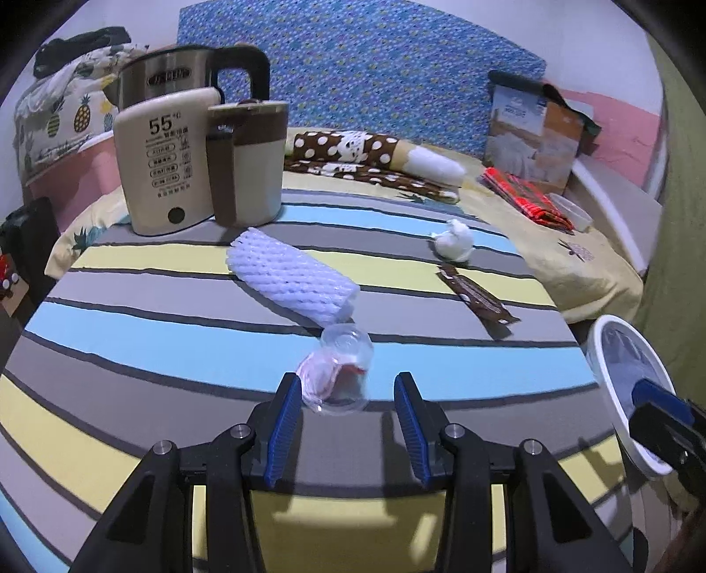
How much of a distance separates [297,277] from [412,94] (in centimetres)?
133.9

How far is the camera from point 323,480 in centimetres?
11.5

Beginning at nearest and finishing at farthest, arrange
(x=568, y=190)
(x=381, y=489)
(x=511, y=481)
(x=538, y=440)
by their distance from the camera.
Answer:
(x=511, y=481) < (x=381, y=489) < (x=538, y=440) < (x=568, y=190)

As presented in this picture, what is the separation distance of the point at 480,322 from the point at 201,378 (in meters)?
0.213

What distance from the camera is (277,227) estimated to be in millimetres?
279

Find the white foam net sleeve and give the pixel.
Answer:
(294, 278)

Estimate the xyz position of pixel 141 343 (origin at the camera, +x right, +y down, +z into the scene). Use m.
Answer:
(-0.148, 0.024, 0.150)

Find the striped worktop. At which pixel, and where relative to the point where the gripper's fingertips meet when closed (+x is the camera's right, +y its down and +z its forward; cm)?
(133, 335), offset (-16.0, -1.5, 2.2)

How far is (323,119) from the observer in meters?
1.062

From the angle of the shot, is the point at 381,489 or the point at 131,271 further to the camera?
the point at 131,271

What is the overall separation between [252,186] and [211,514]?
0.868ft

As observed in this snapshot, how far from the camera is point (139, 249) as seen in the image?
0.737 ft

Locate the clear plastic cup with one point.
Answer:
[338,375]

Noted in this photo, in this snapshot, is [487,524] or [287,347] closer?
[487,524]

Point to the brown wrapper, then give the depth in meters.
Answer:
(477, 298), 0.220 meters

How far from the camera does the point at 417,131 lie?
1123mm

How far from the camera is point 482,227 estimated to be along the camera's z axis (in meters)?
0.359

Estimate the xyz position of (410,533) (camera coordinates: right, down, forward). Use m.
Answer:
(0.030, 0.110, 0.097)

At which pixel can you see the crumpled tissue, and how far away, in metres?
(455, 240), 0.252 metres

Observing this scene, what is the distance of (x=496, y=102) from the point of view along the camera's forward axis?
90.7cm

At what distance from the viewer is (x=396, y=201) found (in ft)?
1.219

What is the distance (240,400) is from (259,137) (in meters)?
0.221
